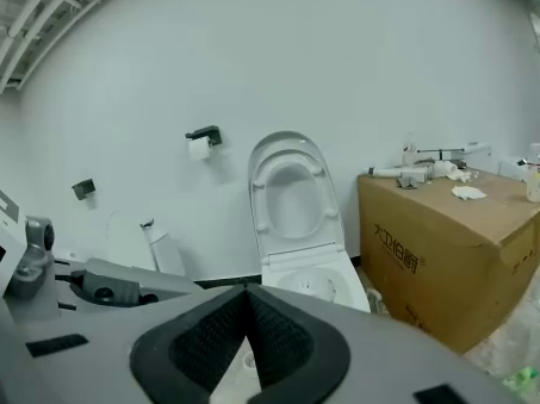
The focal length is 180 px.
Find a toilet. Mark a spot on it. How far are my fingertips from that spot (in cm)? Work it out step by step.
Where the fingertips would meet: at (235, 281), depth ≈ 10.7 cm
Toilet: at (310, 277), depth ≈ 71.2 cm
Forward = object depth − fingertip depth = 71.2 − 10.7 = 60.5 cm
Right of the fingertips ≈ 28.0 cm
Down from the fingertips ≈ 28.9 cm
Straight-line distance = √(forward² + right² + down²) = √(60.5² + 28.0² + 28.9²) = 72.7 cm
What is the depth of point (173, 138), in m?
1.046
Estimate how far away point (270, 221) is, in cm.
76.2
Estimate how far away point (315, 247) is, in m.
0.759
